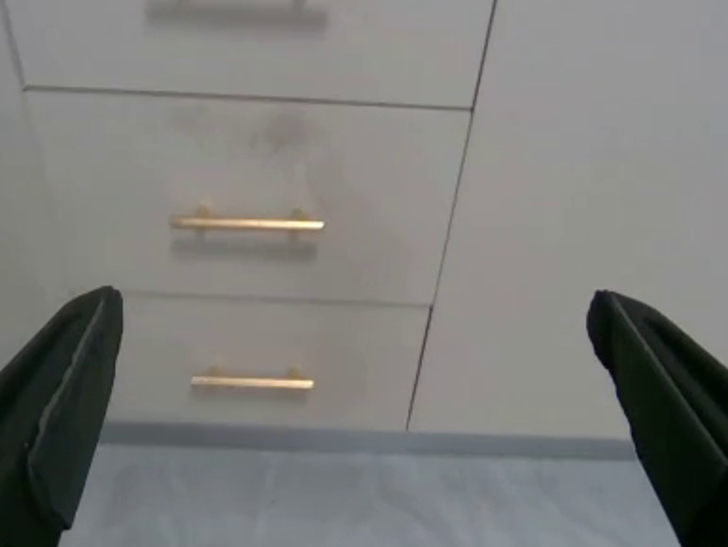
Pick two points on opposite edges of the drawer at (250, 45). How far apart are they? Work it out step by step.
Actual span ≈ 38.8 cm
Edges: (17, 45), (483, 45)
Span in the image = 483 - 17 = 466 px
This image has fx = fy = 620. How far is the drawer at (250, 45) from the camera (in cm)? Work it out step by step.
Depth = focal length · actual span / span in the image = 620 · 38.8 / 466 = 51.6 cm
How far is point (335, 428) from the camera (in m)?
0.886
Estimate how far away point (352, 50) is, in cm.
52.1
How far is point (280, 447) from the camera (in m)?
0.893
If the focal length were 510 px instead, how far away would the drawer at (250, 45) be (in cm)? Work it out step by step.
Depth = focal length · actual span / span in the image = 510 · 38.8 / 466 = 42.5 cm
